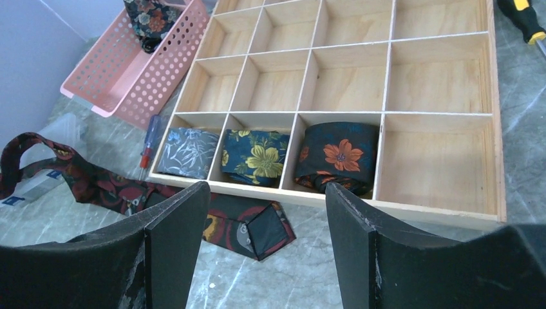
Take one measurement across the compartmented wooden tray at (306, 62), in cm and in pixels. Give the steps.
Real span: about 44.1 cm
Edge pixels: (172, 114), (499, 114)
Span in pixels = 499 - 172 = 327 px
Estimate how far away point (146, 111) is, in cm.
52.7
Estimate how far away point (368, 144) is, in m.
0.316
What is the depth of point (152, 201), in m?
0.450
